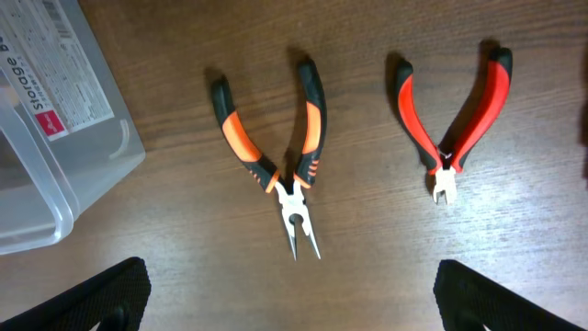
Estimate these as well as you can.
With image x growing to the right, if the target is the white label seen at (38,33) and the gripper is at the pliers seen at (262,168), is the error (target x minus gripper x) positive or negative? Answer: negative
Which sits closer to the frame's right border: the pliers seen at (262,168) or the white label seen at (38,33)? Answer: the pliers
